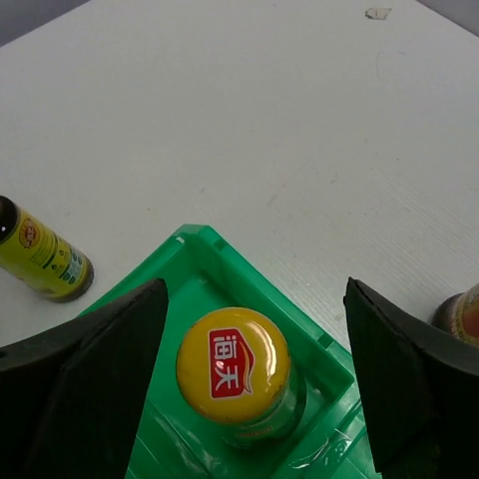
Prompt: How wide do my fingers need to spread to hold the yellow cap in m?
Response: About 0.033 metres

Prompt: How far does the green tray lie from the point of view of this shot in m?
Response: About 0.319 metres

